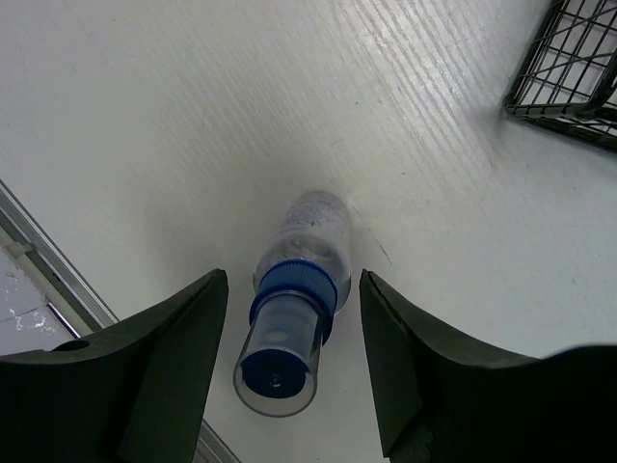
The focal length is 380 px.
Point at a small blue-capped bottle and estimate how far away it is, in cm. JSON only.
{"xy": [303, 274], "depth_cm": 10.1}
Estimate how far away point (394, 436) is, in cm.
9.2
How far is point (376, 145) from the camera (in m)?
0.184
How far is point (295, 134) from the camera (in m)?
0.186
